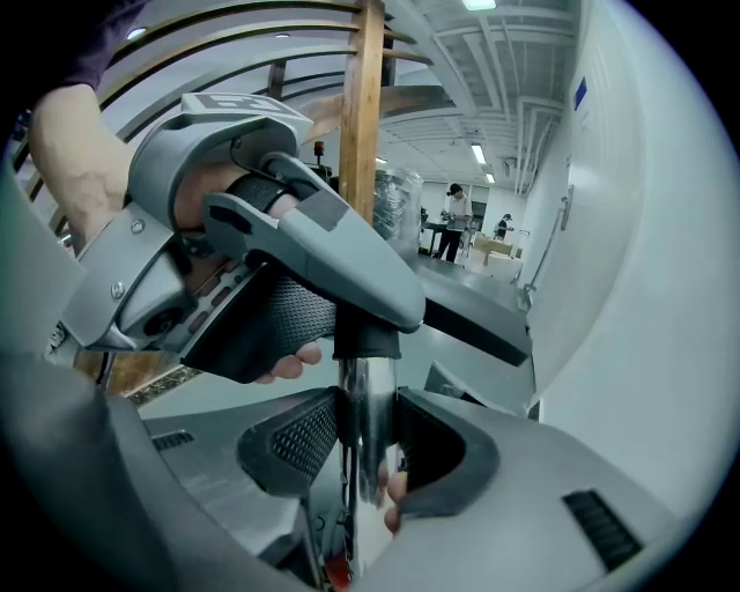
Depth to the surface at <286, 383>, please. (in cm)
It's 74.8 cm away.

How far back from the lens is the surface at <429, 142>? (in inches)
The surface at <429, 142> sits about 132.6 in away.

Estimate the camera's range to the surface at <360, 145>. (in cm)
I'd estimate 75.9 cm.

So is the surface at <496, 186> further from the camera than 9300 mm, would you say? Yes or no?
no

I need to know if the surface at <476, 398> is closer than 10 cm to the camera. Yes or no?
no

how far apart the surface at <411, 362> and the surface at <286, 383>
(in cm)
Around 64.9 cm.

